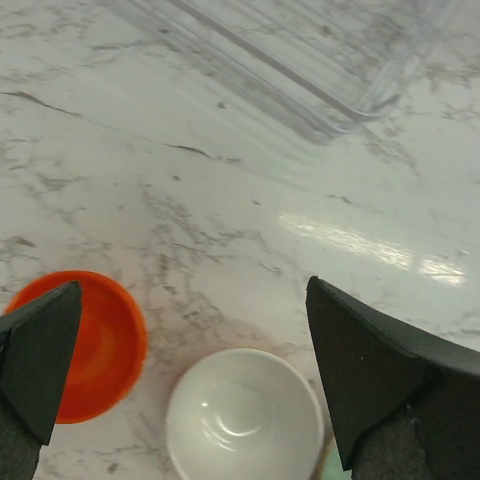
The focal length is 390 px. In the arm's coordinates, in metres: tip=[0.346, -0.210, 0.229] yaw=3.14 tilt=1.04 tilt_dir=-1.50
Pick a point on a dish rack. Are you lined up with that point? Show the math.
Dish rack: pixel (325, 65)
Spot straight below the gripper: (223, 298)
Gap right in the picture ≈ 0.104 m
Gap up in the picture ≈ 0.224 m
Picture right, in the arm's axes = (cos(yaw), sin(yaw)) = (cos(3.14), sin(3.14)) = (-1.000, 0.002)
Picture up, in the arm's axes = (-sin(yaw), cos(yaw)) = (-0.002, -1.000)
Move = gap right × picture right + gap up × picture up = 0.104 × (-1.000, 0.002) + 0.224 × (-0.002, -1.000) = (-0.104, -0.224) m
Target = tip + move = (0.346, -0.210) + (-0.104, -0.224) = (0.242, -0.434) m
Distance to move = √((-0.104)² + (-0.224)²) = 0.247 m
Lined up (within 0.02 m)? 0.247 ≥ 0.02, so no
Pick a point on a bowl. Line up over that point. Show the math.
Bowl: pixel (245, 414)
Spot straight below the gripper: (223, 298)
Gap right in the picture ≈ 0.018 m
Gap up in the picture ≈ -0.100 m
Picture right, in the arm's axes = (cos(yaw), sin(yaw)) = (cos(3.14), sin(3.14)) = (-1.000, 0.002)
Picture up, in the arm's axes = (-sin(yaw), cos(yaw)) = (-0.002, -1.000)
Move = gap right × picture right + gap up × picture up = 0.018 × (-1.000, 0.002) + (-0.100) × (-0.002, -1.000) = (-0.018, 0.100) m
Target = tip + move = (0.346, -0.210) + (-0.018, 0.100) = (0.328, -0.110) m
Distance to move = √((-0.018)² + 0.100²) = 0.102 m
Lined up before moving (within 0.02 m)? 0.102 ≥ 0.02, so no
